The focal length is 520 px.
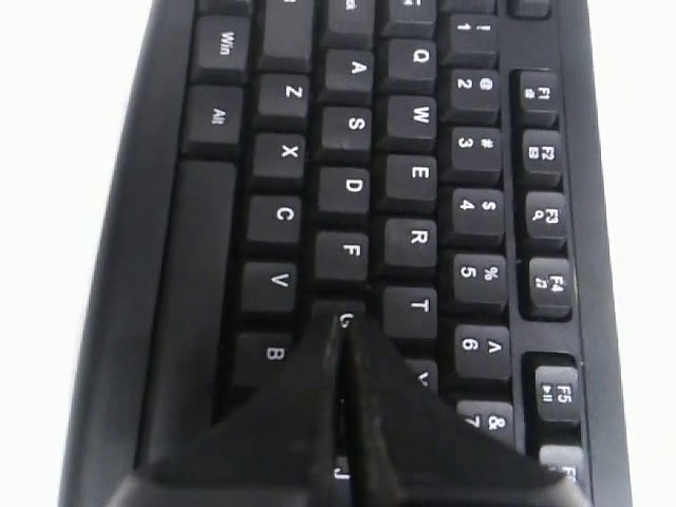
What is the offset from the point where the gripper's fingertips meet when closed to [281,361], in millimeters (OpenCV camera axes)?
(-16, 0, 15)

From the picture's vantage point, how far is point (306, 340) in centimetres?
10.0

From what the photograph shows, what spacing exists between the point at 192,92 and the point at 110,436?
0.096 meters

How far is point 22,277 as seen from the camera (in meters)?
0.155

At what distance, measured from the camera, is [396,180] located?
14.8 cm

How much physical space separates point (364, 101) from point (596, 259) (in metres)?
0.080

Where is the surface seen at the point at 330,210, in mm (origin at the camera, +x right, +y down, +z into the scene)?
(-2, -6, 145)

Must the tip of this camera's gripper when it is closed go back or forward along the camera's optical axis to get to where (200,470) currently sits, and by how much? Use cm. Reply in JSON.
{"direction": "back", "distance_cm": 6.5}

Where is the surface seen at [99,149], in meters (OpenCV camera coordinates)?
(-0.075, -0.026, 0.166)

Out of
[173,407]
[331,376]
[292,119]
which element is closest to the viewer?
[331,376]

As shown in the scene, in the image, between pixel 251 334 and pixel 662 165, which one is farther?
pixel 662 165

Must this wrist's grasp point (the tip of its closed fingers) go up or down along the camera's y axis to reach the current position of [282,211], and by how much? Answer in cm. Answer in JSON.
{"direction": "up", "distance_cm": 3.9}

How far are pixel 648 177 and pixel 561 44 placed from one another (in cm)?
5.5

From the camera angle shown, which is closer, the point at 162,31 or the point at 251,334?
the point at 251,334

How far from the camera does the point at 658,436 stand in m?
0.156

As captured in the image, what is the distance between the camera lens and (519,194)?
149 mm

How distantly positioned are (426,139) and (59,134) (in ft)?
0.377

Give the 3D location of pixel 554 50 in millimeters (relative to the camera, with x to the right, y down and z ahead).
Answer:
(67, -56, 163)

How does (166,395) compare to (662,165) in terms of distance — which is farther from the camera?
(662,165)

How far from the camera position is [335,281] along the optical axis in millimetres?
140

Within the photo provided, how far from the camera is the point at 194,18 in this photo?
16.4cm

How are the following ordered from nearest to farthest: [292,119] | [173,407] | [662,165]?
[173,407]
[292,119]
[662,165]

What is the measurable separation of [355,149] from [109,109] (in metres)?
0.083

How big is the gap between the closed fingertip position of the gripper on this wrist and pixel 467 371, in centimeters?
3.5

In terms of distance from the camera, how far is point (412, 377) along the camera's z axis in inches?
3.41

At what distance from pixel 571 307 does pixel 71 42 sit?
0.176 m

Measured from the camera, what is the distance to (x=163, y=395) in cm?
13.3
